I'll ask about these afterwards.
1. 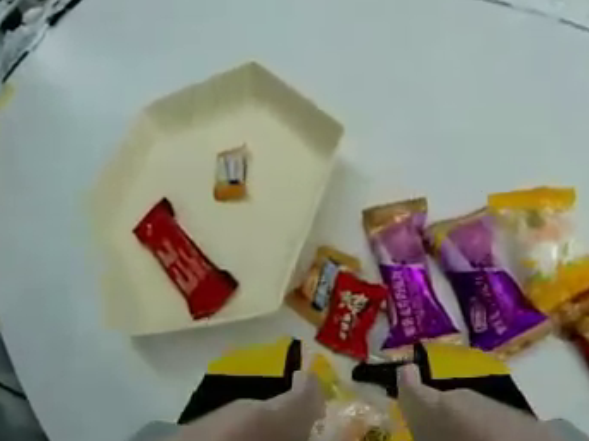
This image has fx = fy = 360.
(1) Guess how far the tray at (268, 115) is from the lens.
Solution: Depth: 269mm.
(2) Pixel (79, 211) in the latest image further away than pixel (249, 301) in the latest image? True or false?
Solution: True
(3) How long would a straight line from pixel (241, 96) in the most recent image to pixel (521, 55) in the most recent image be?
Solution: Somewhere around 231mm.
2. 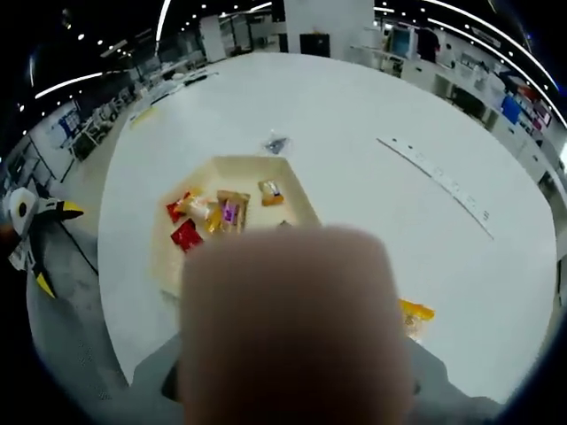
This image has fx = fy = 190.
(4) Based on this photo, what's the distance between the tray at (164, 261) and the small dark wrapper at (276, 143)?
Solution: I'd say 241mm.
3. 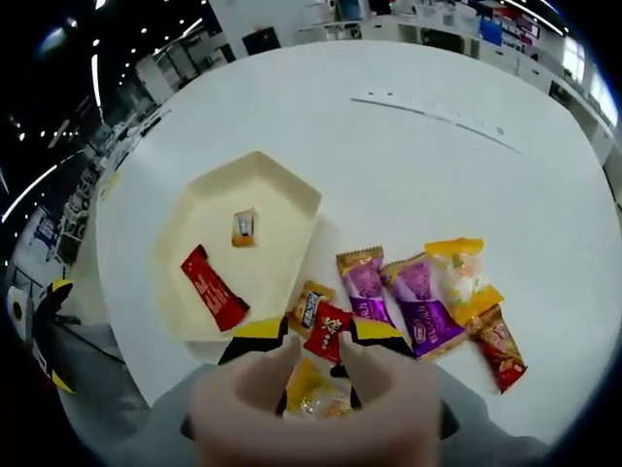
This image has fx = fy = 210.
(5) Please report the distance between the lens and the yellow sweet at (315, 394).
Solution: 110mm.
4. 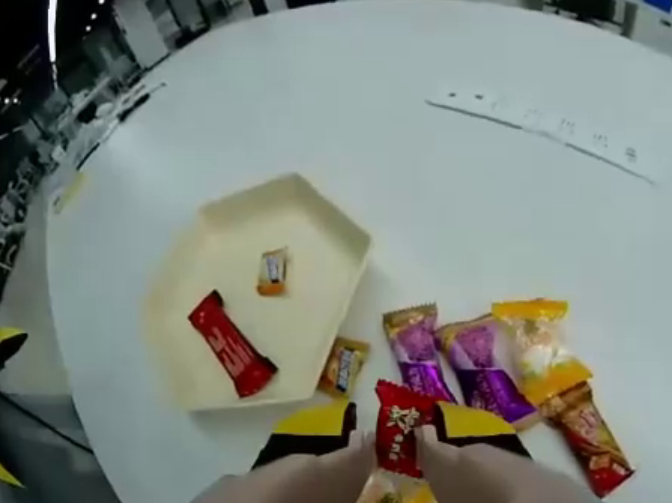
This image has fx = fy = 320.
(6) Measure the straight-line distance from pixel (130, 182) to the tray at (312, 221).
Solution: I get 441mm.
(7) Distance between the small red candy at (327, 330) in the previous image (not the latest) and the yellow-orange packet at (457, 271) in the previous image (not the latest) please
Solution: Estimated: 106mm.
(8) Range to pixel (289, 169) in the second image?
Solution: I'd estimate 226mm.
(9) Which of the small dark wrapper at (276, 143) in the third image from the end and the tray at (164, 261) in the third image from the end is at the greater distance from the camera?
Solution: The small dark wrapper is farther.
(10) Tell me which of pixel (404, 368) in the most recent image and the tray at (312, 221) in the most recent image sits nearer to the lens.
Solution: pixel (404, 368) in the most recent image
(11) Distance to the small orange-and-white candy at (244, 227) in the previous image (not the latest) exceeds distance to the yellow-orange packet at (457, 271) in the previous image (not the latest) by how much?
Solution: Approximately 68mm.
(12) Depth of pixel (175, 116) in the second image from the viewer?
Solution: Roughly 476mm from the viewpoint.
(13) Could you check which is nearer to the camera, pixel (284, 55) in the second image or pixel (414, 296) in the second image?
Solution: Pixel (414, 296) in the second image is closer to the camera.
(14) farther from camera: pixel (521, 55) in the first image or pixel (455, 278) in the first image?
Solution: It would be pixel (521, 55) in the first image.
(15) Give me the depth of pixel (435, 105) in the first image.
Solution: Roughly 234mm from the viewpoint.
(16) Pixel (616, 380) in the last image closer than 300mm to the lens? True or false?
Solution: True
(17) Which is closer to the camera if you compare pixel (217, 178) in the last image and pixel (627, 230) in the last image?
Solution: Closer: pixel (627, 230) in the last image
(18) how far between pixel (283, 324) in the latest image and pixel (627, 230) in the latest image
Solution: I get 303mm.
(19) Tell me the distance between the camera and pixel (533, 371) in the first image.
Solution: Its depth is about 146mm.
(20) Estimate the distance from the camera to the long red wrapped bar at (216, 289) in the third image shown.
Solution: Looks like 165mm.
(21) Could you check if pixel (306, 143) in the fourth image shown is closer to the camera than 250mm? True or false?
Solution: False
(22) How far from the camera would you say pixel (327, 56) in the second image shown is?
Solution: 1887mm, roughly.
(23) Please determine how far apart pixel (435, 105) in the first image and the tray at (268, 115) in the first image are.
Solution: About 124mm.
